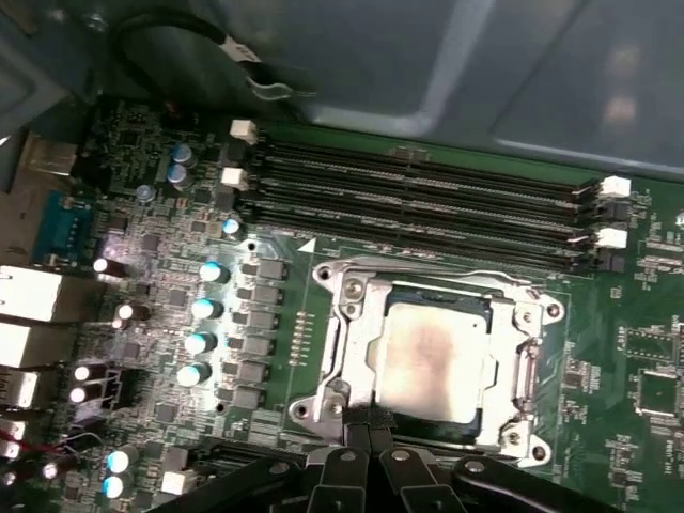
Could you tell me how far apart the cpu cover at (x=359, y=309) and the green motherboard at (x=267, y=426) really are, in inches? Roughly is fine.

2

Distance between point (x=417, y=193) and the thin metal lever at (x=525, y=368) please
Report lengths in inches. Roughly is fine.

3

How far does the thin metal lever at (x=525, y=368) lie from the point of view of this shot, in inches? Roughly is fine.

6

From where the camera stands, is point (x=360, y=462) or the green motherboard at (x=267, y=426) closer?

point (x=360, y=462)

Depth of the cpu cover at (x=359, y=309) from the viewer, in inches? Roughly is fine.

7

Distance of point (x=270, y=49) from the lens, in inches? Roughly is fine.

6

What's the as-the-crow-flies distance from point (x=110, y=141) to point (x=360, y=462), in inches? Roughly is fine.

7

Need depth of point (x=448, y=263) from the camera. Report lengths in inches. Roughly is fine.

7

